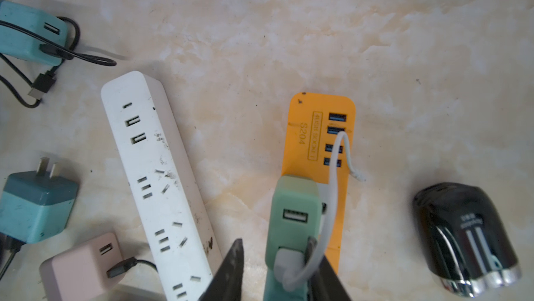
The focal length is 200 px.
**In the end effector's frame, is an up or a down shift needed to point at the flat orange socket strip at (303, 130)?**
up

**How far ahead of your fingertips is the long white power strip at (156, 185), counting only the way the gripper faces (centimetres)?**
6.2

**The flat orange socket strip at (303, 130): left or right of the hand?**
right

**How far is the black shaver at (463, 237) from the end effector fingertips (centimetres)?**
14.1

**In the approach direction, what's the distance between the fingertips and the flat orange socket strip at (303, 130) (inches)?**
2.9

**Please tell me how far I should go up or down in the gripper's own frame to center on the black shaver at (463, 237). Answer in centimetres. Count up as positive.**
-3.1

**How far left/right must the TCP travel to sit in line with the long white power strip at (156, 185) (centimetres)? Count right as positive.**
-9.4

